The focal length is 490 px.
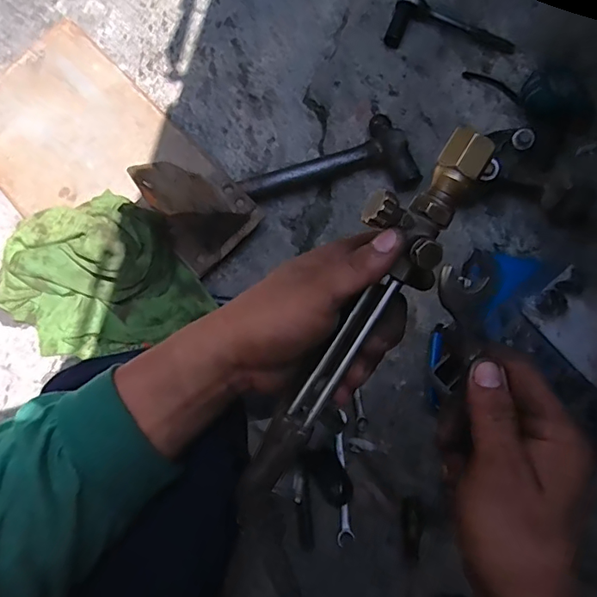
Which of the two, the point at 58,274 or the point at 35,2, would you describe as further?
the point at 35,2

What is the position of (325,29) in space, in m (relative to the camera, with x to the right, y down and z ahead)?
(0.048, -0.475, 0.865)

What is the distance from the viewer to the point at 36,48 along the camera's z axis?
2.714 ft

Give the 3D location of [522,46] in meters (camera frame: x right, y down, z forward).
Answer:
(0.380, -0.428, 0.838)

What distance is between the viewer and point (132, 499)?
287 mm

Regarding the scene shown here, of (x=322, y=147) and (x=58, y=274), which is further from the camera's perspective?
(x=322, y=147)

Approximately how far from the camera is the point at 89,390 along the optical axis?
0.936ft

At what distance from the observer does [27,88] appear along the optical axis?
0.809 metres

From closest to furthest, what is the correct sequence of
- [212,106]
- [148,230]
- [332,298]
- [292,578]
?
[332,298]
[292,578]
[148,230]
[212,106]

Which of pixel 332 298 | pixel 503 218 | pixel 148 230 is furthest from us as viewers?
pixel 503 218

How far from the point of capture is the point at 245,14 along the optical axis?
0.890 meters

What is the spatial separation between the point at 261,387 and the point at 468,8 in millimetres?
855

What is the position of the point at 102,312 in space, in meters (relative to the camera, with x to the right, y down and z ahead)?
(-0.276, 0.020, 0.690)

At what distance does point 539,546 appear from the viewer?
0.715ft

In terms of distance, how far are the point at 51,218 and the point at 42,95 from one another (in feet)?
0.859

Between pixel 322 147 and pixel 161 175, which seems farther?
pixel 322 147

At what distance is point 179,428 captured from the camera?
0.288 m

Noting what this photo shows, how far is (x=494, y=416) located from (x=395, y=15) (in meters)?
0.780

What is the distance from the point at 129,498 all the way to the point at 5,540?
2.50 inches

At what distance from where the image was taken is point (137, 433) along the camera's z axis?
0.281m

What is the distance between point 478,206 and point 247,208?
0.345m

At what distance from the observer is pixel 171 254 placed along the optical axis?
67.9 cm

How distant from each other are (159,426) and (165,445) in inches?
0.51
